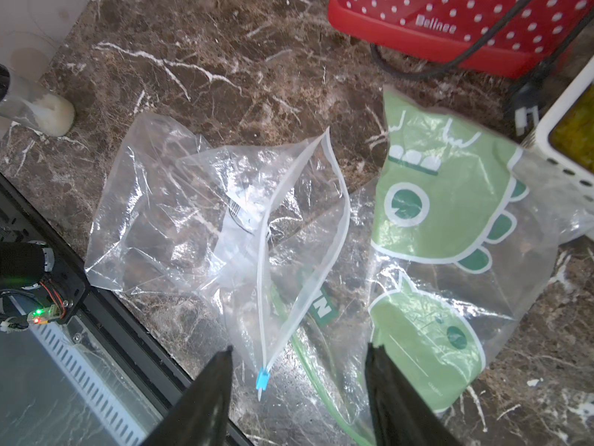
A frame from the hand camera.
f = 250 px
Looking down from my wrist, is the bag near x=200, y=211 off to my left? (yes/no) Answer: Yes.
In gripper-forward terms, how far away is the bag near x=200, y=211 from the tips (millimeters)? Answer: 265 millimeters.
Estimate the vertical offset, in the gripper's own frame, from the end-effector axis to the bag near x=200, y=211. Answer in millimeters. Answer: 60 millimeters down.
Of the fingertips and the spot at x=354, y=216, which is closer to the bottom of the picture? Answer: The fingertips.
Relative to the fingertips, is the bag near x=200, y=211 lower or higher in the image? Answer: Higher.
